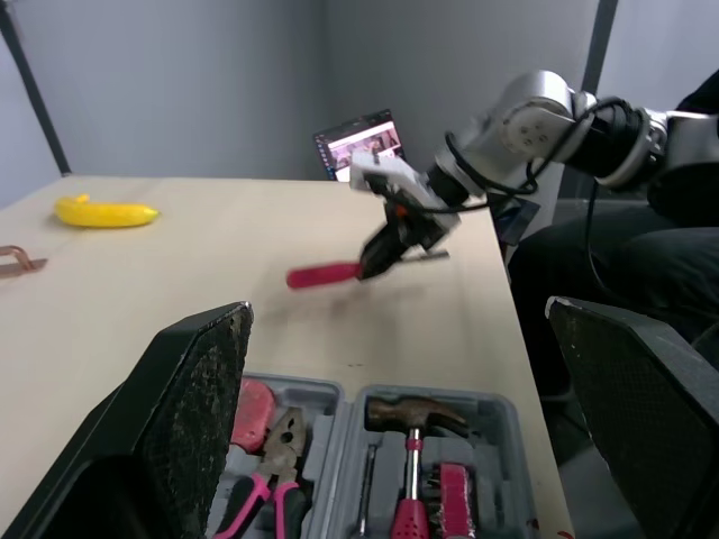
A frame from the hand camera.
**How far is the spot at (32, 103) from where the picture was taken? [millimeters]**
842mm

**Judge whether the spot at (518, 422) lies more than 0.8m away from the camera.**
No

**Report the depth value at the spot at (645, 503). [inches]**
2.8in

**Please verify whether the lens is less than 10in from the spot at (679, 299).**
No

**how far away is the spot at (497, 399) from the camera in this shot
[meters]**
0.322m

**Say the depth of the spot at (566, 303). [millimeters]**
97mm

